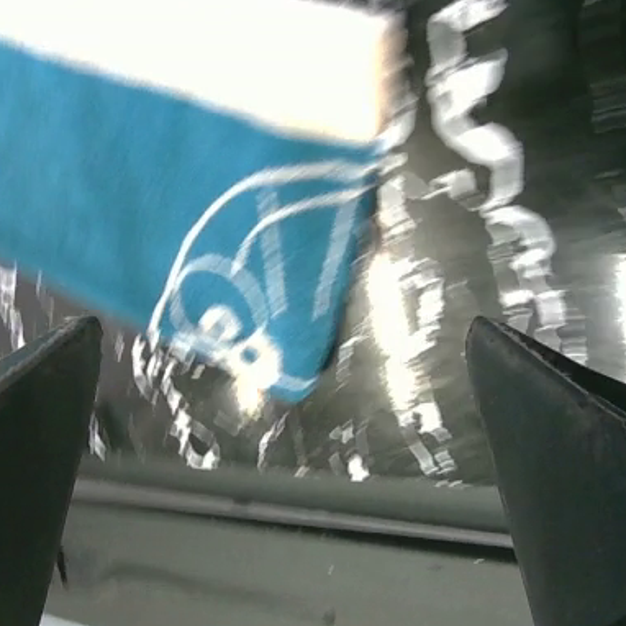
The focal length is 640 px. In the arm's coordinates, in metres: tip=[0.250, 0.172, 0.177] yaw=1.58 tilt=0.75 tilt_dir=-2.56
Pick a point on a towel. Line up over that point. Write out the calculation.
Towel: at (149, 130)
Going straight down, the gripper lands at: (451, 208)
Offset right in the picture: about -0.148 m
Offset up in the picture: about 0.032 m
Picture right, in the arm's axes = (cos(yaw), sin(yaw)) = (cos(1.58), sin(1.58)) = (-0.009, 1.000)
Picture up, in the arm's axes = (-sin(yaw), cos(yaw)) = (-1.000, -0.009)
Move = offset right * picture right + offset up * picture up = -0.148 * (-0.009, 1.000) + 0.032 * (-1.000, -0.009) = (-0.031, -0.148) m
Target = tip + move = (0.250, 0.172) + (-0.031, -0.148) = (0.219, 0.024) m
Length of the move = sqrt((-0.031)^2 + (-0.148)^2) = 0.151 m
Lined up before moving (within 0.02 m)? 0.151 >= 0.02, so no
